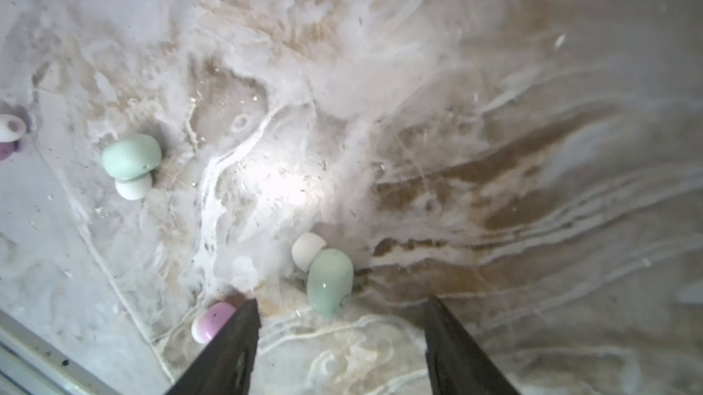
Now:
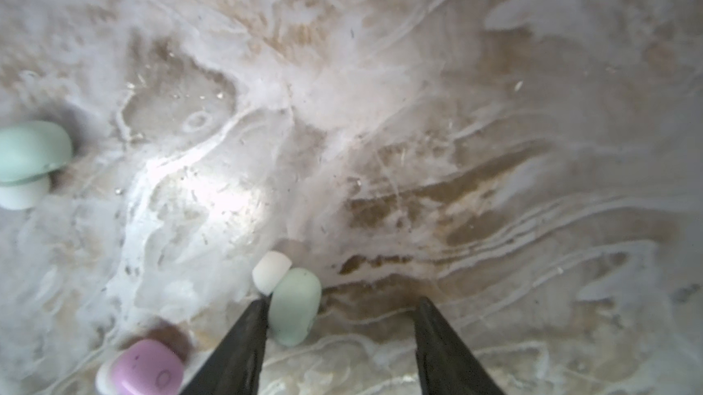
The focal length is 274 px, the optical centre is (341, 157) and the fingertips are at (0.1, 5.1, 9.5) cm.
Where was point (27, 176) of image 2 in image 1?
[136, 175]
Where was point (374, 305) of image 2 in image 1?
[410, 289]
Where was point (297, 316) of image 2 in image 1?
[329, 294]
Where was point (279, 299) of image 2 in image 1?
[313, 277]
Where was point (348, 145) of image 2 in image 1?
[368, 130]
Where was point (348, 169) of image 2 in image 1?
[370, 154]
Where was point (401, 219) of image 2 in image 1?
[430, 202]
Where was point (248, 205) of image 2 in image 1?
[287, 192]
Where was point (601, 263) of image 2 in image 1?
out of view
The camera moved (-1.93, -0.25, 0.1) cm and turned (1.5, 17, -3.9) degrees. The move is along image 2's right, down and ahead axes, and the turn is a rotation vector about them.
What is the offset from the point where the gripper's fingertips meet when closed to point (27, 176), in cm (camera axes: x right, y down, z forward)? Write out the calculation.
Same point in image 1: (136, 175)
Lens distortion: small
Without the rotation = (136, 175) rotated by (-1.5, -17, 3.9) degrees = (-35, 168)
Disparity in x = -35 - 27 = -62 px
Pixels from centre = -35 - 341 = -376 px
Depth = (focal length × move right - pixels from centre × move ahead) / disparity = (274 × (-1.93) - (-376) × 0.1) / (-62) = (-528.82 - (-37.6)) / (-62) = -491.22 / (-62) = 7.9 cm
Right of the camera = (x - centre x) × depth / focal length = (27 - 341) × 7.9 / 274 = -9.1 cm
Down from the camera = (y - centre y) × depth / focal length = (176 - 157) × 7.9 / 274 = 0.5 cm
From the fingertips = (right, down, depth) - fingertips = (-9.1, 0.5, 7.9) - (0.1, 5.1, 9.5) = (-9.2, -4.6, -1.6) cm
Is that point where the fingertips would close? no
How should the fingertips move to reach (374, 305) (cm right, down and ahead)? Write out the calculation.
Same point in image 1: (410, 289)
Lens distortion: small
Without the rotation = (410, 289) rotated by (-1.5, -17, 3.9) degrees = (318, 296)
Disparity in x = 318 - 374 = -56 px
Pixels from centre = 318 - 341 = -23 px
Depth = (focal length × move right - pixels from centre × move ahead) / disparity = (274 × (-1.93) - (-23) × 0.1) / (-56) = (-528.82 - (-2.3)) / (-56) = -526.52 / (-56) = 9.4 cm
Right of the camera ≈ 1.1 cm
Down from the camera ≈ 4.7 cm
From the fingertips = (right, down, depth) - fingertips = (1.1, 4.7, 9.4) - (0.1, 5.1, 9.5) = (1.0, -0.4, -0.1) cm
Is that point where the fingertips would close? yes
